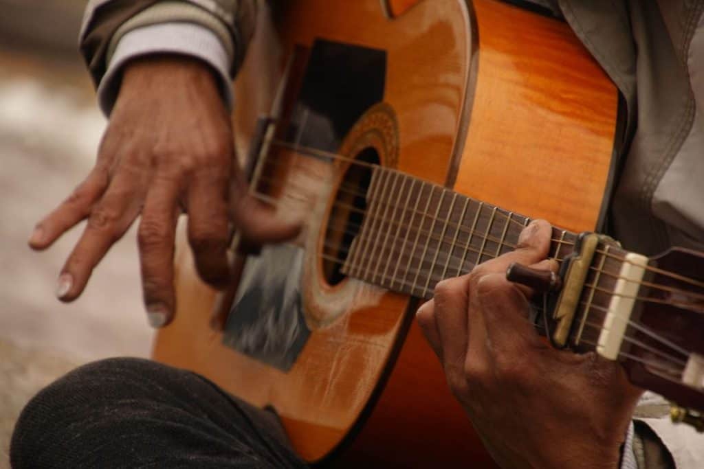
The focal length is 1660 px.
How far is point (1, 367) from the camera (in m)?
1.668
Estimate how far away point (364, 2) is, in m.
1.430
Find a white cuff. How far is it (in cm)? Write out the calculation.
Position in the image: (168, 45)
Edge pixels: (108, 64), (223, 47)
Size in pixels = √((223 − 108)² + (64 − 47)²) = 116 px
Actual size ≈ 9.9 cm
Depth = focal length × actual size ÷ size in pixels = 1660 × 9.9 ÷ 116 = 141.7 cm
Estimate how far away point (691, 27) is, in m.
1.128
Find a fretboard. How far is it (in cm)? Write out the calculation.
Position in the image: (456, 244)
Edge pixels: (363, 221), (612, 284)
Size in pixels = √((612 − 363)² + (284 − 221)²) = 257 px
Actual size ≈ 18.0 cm
Depth = focal length × actual size ÷ size in pixels = 1660 × 18.0 ÷ 257 = 116.3 cm
